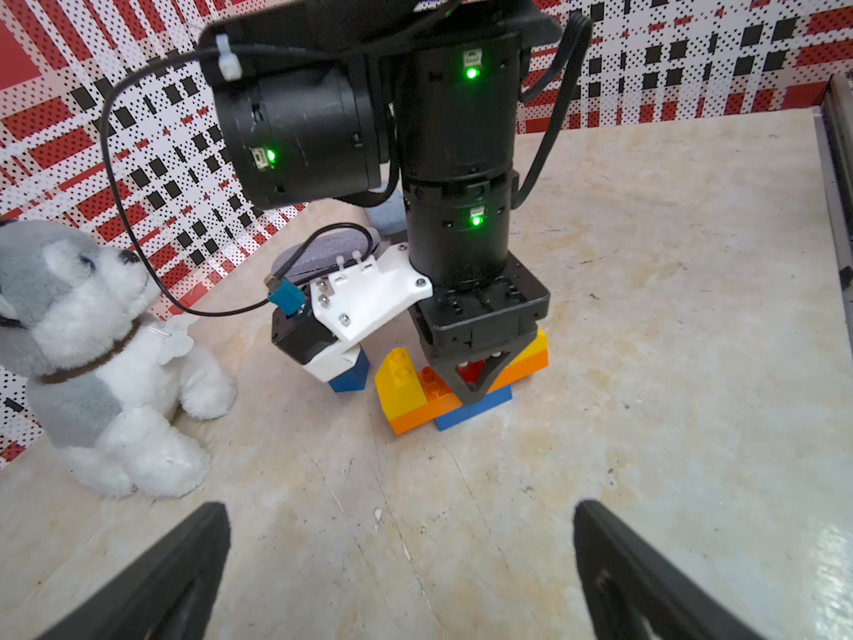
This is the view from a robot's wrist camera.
### Suppose this photo were printed on window glass so it reads correctly from indoors. Seen from indoors, is the blue brick at pixel (477, 406) to the right or left of the plush husky?
right

### If the plush husky started tipping sideways toward the yellow prong, which side of the plush husky, left or right as the camera sees it, would need a brace?
right

